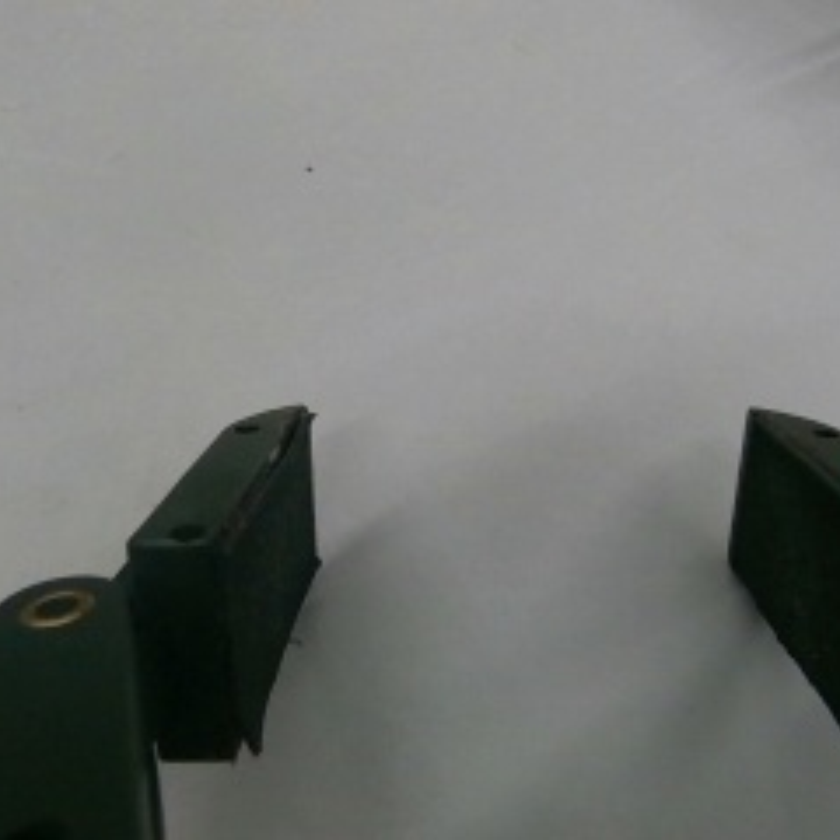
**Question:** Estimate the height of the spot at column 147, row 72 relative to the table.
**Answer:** 0.0 cm.

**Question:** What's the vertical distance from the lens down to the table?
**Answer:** 10.4 cm.

